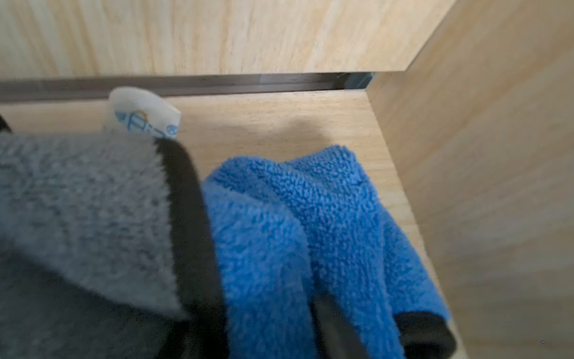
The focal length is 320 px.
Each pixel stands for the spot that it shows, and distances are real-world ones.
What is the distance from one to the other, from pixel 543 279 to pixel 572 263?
0.033 ft

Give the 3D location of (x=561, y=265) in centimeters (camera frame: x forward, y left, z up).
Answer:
(9.1, -7.2, -2.0)

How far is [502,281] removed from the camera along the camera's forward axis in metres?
0.11

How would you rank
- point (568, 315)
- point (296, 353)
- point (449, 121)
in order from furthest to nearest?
point (449, 121)
point (568, 315)
point (296, 353)

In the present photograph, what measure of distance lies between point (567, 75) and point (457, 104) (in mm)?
34

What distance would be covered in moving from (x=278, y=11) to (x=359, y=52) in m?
0.04

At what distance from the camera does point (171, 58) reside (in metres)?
0.10

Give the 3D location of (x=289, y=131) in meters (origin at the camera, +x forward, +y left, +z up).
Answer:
(0.151, -0.001, 0.022)

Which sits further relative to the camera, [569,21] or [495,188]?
[495,188]

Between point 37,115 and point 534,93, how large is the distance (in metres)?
0.18

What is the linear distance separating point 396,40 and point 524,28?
0.133ft

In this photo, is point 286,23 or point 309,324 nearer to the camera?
point 309,324

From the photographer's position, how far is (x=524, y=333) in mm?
105

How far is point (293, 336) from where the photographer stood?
7.3cm

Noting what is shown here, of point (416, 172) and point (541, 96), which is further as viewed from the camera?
point (416, 172)

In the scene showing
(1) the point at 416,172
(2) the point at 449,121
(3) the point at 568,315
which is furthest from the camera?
(1) the point at 416,172

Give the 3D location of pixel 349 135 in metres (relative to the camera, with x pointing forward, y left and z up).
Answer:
(0.156, -0.030, 0.021)

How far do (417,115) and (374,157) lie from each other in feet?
0.09

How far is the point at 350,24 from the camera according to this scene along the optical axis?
10.7 centimetres

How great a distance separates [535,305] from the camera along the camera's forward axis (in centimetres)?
10.1

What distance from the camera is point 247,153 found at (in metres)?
0.14

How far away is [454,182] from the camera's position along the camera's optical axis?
12.1 centimetres

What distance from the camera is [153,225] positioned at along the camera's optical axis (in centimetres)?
6.4
